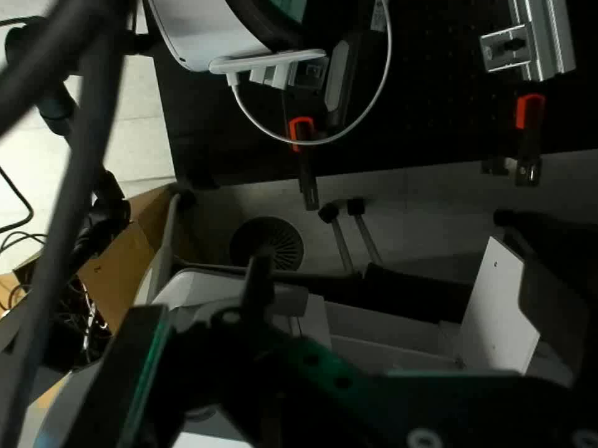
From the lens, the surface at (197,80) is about 53.2 cm away.
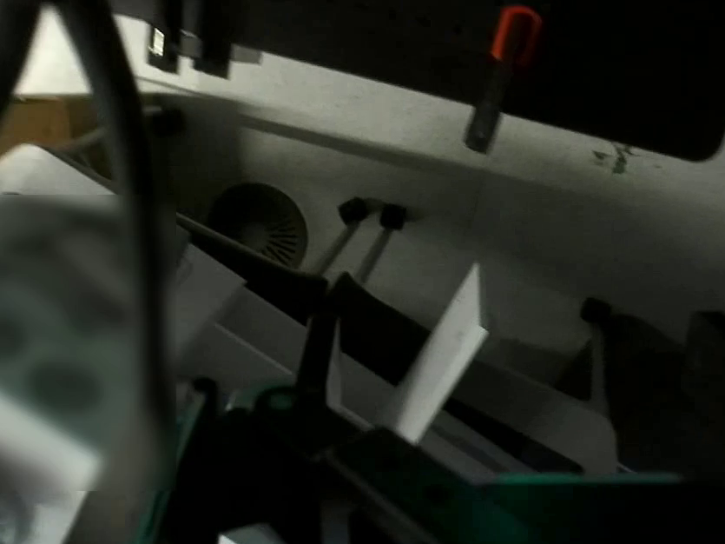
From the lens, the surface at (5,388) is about 51.4 cm away.
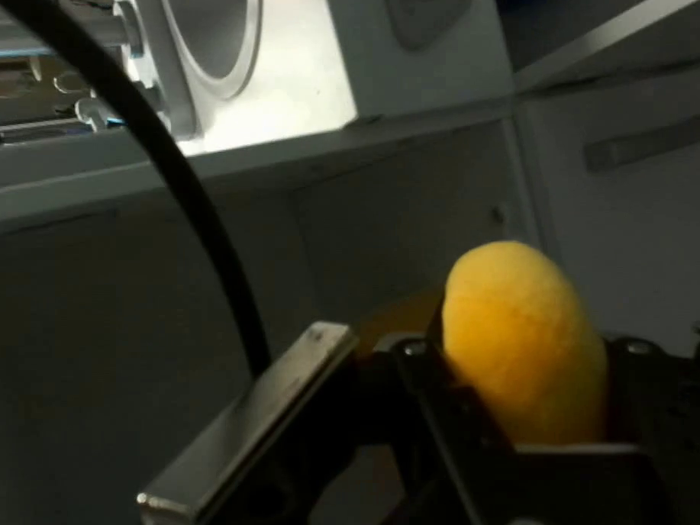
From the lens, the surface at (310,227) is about 46.9 cm away.
